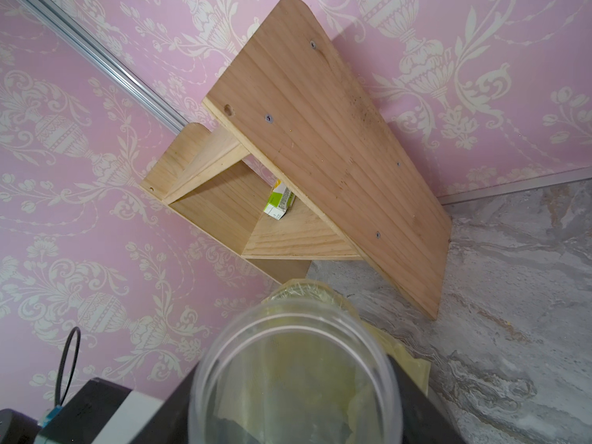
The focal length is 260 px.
- Work out how far the surface at (459, 90) is from the camera's viewpoint.
- 42.3 centimetres
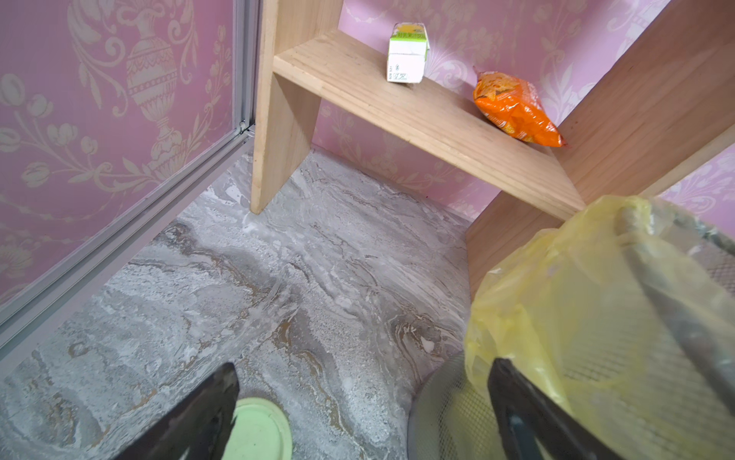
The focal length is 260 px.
- Work out how far the surface at (84, 282) is from the camera's viewpoint.
- 27.1 centimetres
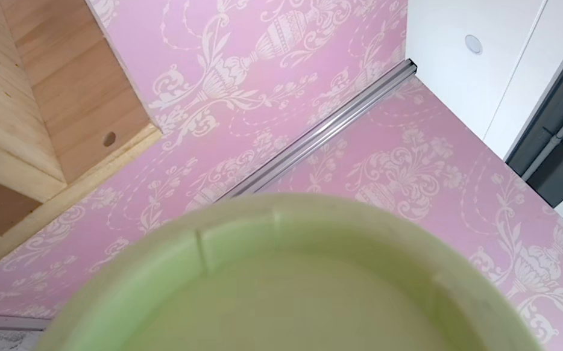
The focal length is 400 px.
- Work out how far the surface at (320, 112) is from the camera's viewpoint.
- 91.2 centimetres
